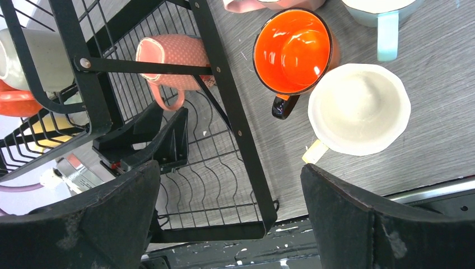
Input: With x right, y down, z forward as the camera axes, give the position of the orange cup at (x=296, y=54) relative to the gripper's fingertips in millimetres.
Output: 87, -131, 179
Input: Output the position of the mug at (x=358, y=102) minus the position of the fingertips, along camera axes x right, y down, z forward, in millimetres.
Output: 158, -62, 151
